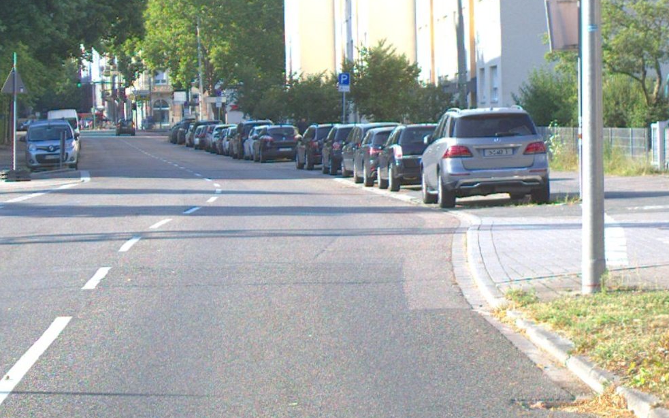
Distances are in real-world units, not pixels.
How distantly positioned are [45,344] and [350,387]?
325 centimetres

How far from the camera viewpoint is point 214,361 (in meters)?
14.9

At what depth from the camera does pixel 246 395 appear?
43.2 feet

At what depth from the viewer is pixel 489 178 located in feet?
134

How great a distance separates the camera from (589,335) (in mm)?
16009

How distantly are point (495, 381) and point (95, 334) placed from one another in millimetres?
3894

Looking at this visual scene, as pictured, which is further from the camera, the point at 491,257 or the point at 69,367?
the point at 491,257

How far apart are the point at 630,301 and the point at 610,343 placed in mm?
2754

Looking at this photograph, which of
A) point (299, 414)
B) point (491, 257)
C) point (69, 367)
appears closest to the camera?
point (299, 414)

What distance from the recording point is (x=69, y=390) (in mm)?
13400

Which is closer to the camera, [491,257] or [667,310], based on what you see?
[667,310]

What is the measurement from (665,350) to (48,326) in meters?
5.31

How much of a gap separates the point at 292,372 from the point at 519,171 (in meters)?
26.4

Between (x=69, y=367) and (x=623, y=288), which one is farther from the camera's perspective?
(x=623, y=288)

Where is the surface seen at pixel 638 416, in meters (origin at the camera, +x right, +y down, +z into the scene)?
(1.59, 1.08, 12.32)

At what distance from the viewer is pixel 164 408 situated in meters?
12.6

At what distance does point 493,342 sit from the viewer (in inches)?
637

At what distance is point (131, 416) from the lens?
12.3 meters

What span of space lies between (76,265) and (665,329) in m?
9.48

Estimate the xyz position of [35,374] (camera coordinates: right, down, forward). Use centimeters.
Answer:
(-182, 100, 1415)

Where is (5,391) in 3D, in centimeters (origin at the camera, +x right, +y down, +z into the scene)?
(-189, 104, 1332)

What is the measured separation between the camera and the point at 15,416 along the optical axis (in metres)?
12.1

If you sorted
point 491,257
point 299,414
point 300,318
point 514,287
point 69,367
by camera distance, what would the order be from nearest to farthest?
1. point 299,414
2. point 69,367
3. point 300,318
4. point 514,287
5. point 491,257
